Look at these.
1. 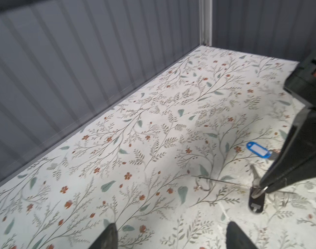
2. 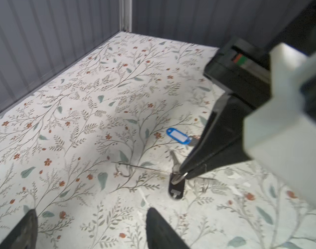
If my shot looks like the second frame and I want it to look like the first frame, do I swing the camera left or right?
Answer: Left
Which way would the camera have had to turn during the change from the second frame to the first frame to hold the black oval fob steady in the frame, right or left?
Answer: Right
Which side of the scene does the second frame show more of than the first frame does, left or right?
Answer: Right
